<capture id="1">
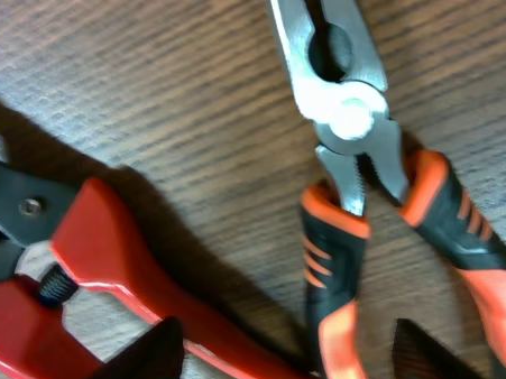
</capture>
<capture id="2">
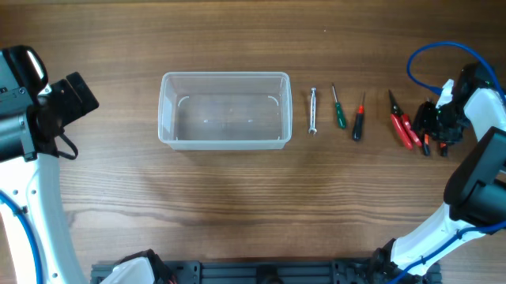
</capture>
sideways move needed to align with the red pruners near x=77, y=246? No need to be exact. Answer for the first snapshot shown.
left by 6 cm
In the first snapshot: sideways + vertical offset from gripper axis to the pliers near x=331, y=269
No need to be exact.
right by 1 cm and up by 2 cm
